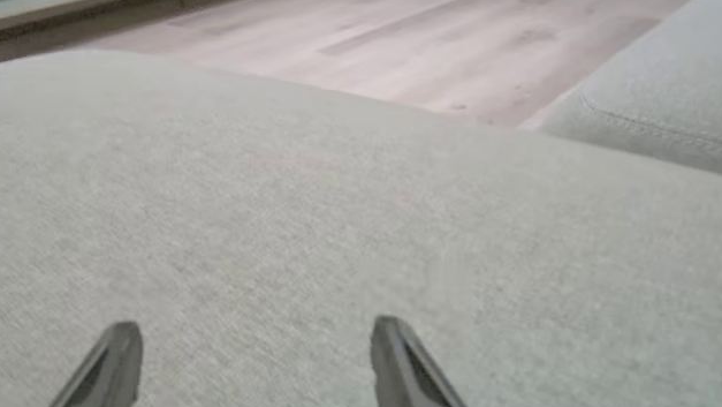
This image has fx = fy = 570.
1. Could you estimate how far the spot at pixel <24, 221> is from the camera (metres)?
About 0.208 metres from the camera.
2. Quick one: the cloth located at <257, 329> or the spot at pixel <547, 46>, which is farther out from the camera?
Looks like the spot at pixel <547, 46>.
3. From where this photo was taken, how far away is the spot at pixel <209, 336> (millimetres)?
It's roughly 154 millimetres from the lens.
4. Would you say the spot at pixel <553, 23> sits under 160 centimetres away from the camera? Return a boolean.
False
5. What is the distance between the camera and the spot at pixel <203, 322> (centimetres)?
About 15.8 centimetres.
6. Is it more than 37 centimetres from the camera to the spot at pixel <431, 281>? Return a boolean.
False
